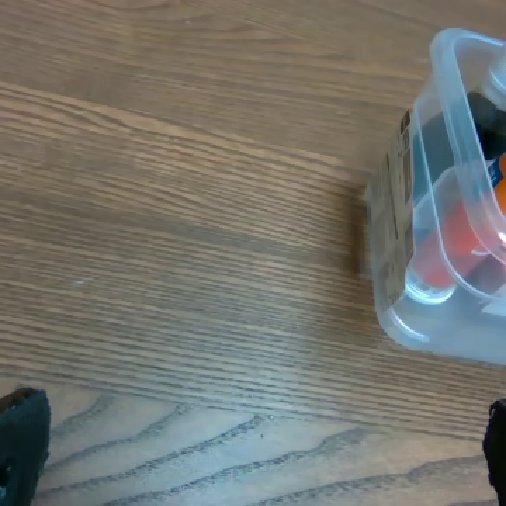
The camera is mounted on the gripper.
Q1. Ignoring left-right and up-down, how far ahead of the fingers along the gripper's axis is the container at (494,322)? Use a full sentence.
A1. The forward offset of the container at (494,322) from the gripper's fingertips along the gripper's pointing direction is 89 millimeters.

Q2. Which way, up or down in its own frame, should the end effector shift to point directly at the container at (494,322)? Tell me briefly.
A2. Move the gripper down.

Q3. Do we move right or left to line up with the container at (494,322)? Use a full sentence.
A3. To line up with the container at (494,322), the gripper must shift right.

